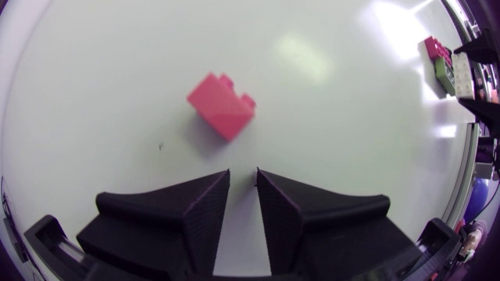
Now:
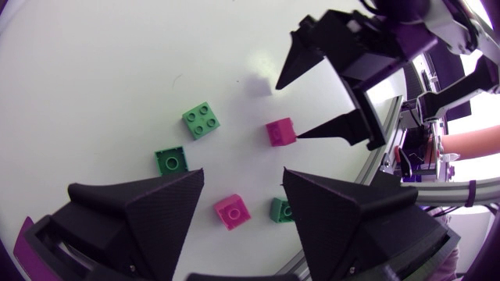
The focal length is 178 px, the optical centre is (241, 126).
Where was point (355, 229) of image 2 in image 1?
on the gripper
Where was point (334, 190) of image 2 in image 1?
on the gripper
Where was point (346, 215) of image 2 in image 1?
on the gripper
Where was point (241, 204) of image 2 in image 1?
out of view
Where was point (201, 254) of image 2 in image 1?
out of view
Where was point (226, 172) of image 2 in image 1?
out of view
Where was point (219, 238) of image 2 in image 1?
out of view
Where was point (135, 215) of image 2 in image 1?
on the gripper
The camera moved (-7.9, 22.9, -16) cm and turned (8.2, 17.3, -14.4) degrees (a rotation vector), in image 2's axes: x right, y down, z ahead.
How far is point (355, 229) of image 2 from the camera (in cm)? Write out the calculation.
In image 1: it moves with the camera, so can't triangulate
Estimated depth ~ 4.4 cm
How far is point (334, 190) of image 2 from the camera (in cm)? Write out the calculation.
In image 1: it moves with the camera, so can't triangulate
Estimated depth ~ 6.4 cm
